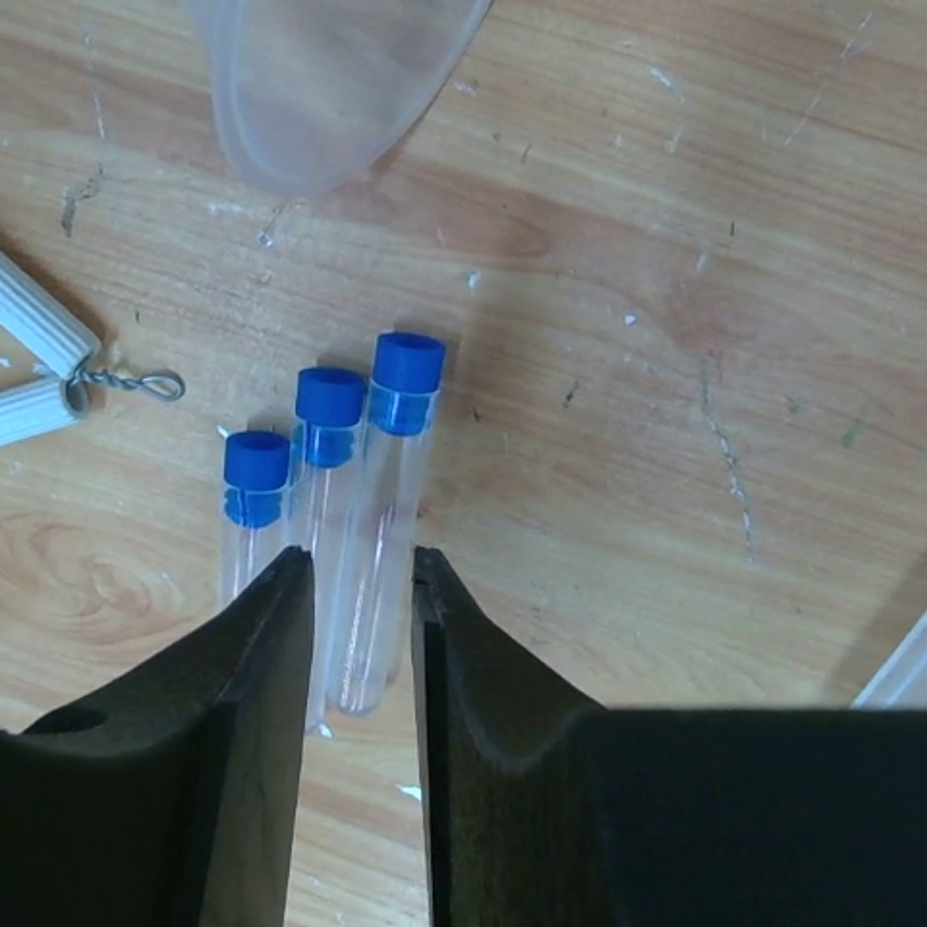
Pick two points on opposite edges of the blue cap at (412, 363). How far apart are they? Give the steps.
Real size ~ 1.2 cm
Endpoints: (374, 357), (441, 368)
Size in the image = sqrt((441 - 374)**2 + (368 - 357)**2) = 68 px
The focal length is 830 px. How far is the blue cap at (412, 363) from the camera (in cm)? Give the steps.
Depth = focal length * real size / size in the image = 830 * 1.2 / 68 = 14.6 cm
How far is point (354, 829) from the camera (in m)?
0.20
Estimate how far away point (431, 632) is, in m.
0.10
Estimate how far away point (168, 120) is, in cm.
15.0
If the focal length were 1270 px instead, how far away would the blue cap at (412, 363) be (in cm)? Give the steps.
Depth = focal length * real size / size in the image = 1270 * 1.2 / 68 = 22.4 cm
